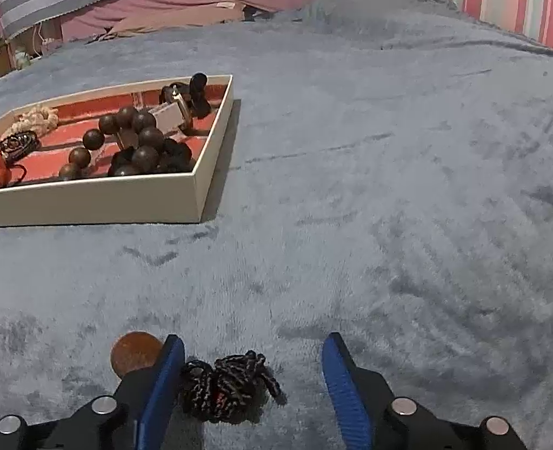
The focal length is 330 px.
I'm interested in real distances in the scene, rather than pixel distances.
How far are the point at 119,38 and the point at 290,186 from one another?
1.416 meters

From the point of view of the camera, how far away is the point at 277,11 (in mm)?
1453

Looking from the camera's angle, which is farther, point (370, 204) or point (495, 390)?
point (370, 204)

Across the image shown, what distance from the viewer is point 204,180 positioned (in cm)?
20.5

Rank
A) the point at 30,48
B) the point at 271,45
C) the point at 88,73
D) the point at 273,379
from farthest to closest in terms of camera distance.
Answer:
1. the point at 30,48
2. the point at 271,45
3. the point at 88,73
4. the point at 273,379

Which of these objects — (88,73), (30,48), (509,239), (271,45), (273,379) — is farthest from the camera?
(30,48)

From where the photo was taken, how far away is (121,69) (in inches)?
23.29

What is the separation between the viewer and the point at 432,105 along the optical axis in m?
0.327

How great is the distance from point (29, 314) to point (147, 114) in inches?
6.51

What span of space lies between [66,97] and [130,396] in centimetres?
43.1

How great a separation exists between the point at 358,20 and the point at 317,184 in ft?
2.797

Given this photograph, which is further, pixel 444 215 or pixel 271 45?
pixel 271 45

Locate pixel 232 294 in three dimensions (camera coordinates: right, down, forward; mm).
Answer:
(-20, 32, 152)

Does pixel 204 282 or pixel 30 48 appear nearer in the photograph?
pixel 204 282

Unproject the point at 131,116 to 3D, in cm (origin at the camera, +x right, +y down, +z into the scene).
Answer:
(-11.2, -8.8, 23.7)

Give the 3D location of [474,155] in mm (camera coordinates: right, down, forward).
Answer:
(164, -61, 238)

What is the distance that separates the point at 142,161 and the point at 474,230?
21.7 centimetres

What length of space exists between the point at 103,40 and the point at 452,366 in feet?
5.289

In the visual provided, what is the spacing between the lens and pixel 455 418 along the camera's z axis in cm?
10.4

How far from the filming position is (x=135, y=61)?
649 mm

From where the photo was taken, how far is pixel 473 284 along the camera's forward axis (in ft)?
0.492

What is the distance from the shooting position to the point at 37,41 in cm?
141.2

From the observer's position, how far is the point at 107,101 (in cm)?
36.9
